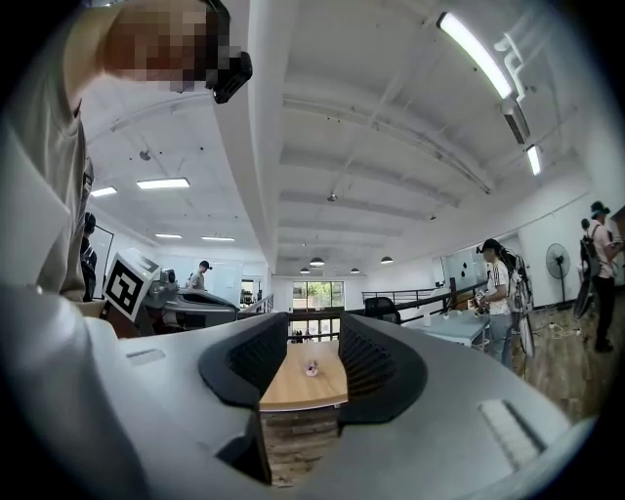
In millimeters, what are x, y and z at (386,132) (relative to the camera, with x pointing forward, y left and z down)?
(1772, -1146, -1712)

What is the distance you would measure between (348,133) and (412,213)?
165.84 inches

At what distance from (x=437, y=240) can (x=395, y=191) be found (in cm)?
301.6

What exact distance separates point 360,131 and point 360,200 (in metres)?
2.409

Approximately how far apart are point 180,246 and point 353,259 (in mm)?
7854

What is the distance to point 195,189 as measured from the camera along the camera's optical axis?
3.295 metres

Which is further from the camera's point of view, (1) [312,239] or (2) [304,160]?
(1) [312,239]

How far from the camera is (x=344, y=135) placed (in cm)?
213.7

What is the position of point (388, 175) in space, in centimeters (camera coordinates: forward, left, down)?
(302.6, -180.8, -163.0)

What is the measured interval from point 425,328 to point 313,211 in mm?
4181

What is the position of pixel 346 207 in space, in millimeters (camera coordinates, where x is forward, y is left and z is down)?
(4346, -1082, -1147)

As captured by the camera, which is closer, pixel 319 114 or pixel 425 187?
pixel 319 114

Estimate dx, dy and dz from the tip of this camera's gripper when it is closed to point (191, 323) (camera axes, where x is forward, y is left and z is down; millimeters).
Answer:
(41, 147, 49)

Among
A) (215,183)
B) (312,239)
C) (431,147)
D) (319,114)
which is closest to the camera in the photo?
(319,114)

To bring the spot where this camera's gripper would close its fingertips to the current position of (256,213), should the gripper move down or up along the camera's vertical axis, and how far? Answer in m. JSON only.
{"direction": "up", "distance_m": 0.459}

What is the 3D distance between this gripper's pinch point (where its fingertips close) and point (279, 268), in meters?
6.908

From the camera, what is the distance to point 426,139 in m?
1.734

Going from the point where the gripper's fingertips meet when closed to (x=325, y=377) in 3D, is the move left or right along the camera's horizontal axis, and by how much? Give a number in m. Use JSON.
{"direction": "right", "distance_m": 0.090}

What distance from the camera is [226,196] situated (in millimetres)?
3759

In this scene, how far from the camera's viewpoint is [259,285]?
552.3 cm

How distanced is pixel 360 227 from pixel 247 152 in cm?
551.3

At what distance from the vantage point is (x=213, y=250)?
535.3cm

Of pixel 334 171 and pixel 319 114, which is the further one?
pixel 334 171

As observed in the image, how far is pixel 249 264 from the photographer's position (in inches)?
222.77

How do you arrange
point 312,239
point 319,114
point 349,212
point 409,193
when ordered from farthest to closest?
point 312,239 → point 349,212 → point 409,193 → point 319,114

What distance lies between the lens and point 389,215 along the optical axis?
486.2 centimetres

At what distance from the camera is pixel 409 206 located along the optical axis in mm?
4403
